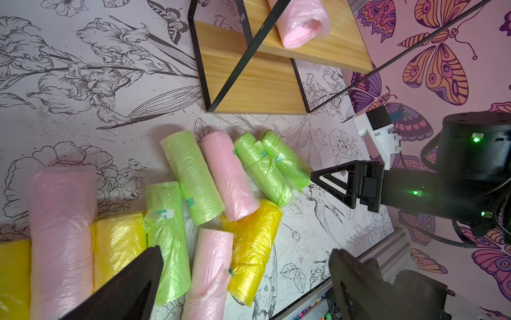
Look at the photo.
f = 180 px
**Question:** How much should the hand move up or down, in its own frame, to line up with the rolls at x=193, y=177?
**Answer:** Move the gripper 5.6 cm down.

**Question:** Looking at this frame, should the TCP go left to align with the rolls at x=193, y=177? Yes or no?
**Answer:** Yes

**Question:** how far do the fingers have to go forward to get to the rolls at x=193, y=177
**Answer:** 16.0 cm more.

